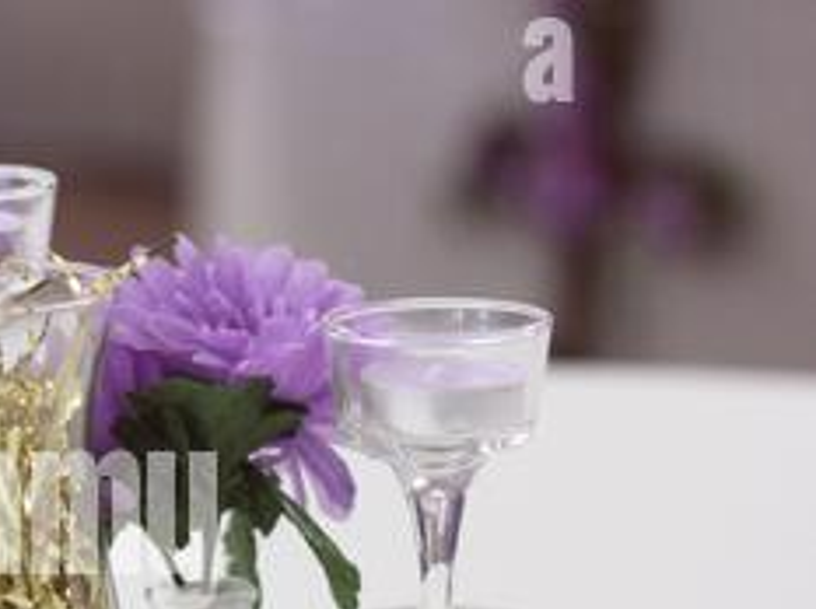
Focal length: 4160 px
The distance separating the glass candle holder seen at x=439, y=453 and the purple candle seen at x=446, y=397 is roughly 0.02 m.
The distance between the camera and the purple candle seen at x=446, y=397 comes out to 1.23 m.
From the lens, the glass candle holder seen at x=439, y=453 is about 1.24 m away.
